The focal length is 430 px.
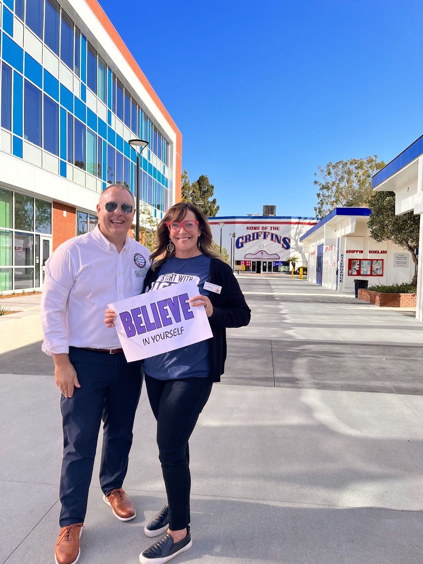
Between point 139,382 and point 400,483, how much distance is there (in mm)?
1980

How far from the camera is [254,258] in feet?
237

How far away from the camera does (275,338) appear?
8883mm

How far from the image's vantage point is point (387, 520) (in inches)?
102

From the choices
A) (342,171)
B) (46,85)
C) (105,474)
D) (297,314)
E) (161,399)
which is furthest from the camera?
(342,171)

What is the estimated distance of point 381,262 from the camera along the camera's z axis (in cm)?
2395

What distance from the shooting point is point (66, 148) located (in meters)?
17.8

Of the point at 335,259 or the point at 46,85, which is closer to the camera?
the point at 46,85

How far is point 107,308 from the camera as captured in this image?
2438 mm

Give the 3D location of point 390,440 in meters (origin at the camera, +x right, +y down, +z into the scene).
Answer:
(1.56, 1.38, 3.79)

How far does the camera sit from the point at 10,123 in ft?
46.0

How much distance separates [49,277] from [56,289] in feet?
0.27

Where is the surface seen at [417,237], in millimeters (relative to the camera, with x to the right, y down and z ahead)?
(8423, -1820, 17719)

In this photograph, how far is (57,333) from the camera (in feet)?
7.54

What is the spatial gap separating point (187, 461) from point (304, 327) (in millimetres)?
8660

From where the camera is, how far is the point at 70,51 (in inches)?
712

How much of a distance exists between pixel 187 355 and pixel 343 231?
2422 cm

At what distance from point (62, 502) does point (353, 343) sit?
7043 mm

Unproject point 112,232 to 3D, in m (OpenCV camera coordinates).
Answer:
(-0.57, -0.28, 2.50)

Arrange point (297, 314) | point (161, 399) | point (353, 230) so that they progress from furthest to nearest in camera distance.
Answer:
point (353, 230) > point (297, 314) > point (161, 399)

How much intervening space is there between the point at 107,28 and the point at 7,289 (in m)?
13.8

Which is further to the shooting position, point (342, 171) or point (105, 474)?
point (342, 171)

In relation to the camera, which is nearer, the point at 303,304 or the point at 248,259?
the point at 303,304
